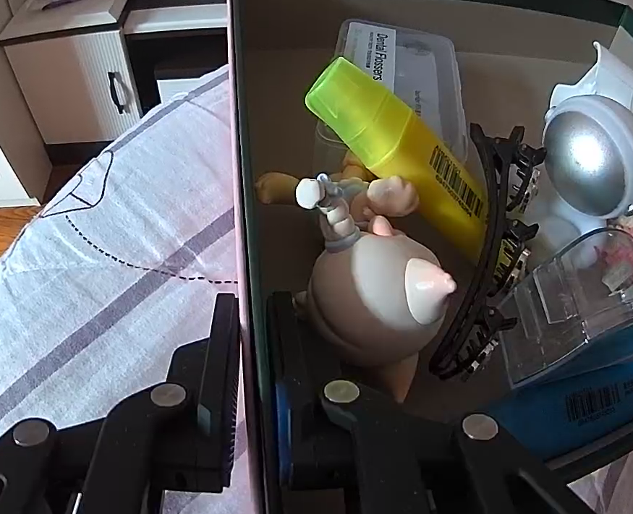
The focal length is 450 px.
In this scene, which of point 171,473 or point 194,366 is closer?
point 171,473

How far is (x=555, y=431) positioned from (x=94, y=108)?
42.61 inches

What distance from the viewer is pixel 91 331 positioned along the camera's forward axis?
13.9cm

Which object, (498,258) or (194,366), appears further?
(498,258)

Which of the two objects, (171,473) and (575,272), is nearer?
(171,473)

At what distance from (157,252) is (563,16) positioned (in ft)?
0.929

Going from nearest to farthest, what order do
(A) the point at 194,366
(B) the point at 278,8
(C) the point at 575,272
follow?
(A) the point at 194,366 → (C) the point at 575,272 → (B) the point at 278,8

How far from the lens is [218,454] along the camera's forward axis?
0.069 metres

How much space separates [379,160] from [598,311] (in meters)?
0.079

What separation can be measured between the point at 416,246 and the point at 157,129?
13.7 cm

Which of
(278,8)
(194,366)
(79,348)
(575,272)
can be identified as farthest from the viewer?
(278,8)

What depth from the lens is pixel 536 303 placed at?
0.121 metres

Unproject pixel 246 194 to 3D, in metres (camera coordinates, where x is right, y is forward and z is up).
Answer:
(-0.017, 0.109, 0.015)

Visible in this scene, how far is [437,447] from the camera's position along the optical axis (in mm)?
74

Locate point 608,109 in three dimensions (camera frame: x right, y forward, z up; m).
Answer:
(0.103, 0.124, 0.045)

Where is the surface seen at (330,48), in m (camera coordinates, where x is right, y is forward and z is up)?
(0.010, 0.226, 0.114)

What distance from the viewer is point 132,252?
0.517 feet

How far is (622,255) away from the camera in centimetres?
11.4

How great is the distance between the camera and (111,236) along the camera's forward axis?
0.160 metres

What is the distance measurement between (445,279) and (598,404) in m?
0.085

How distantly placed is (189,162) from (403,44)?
4.45 inches

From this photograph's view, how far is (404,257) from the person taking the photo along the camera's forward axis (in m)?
0.114

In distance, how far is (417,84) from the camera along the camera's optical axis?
174 millimetres
